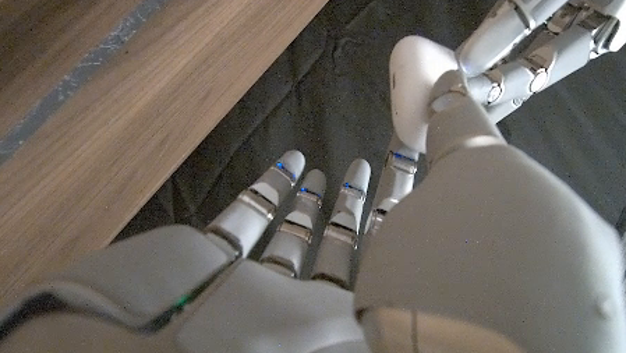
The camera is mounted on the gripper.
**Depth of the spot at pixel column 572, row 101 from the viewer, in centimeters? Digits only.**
72.8

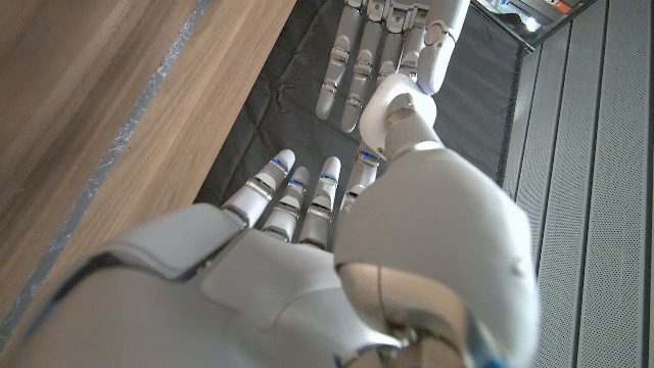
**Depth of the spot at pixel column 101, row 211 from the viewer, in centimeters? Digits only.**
28.6

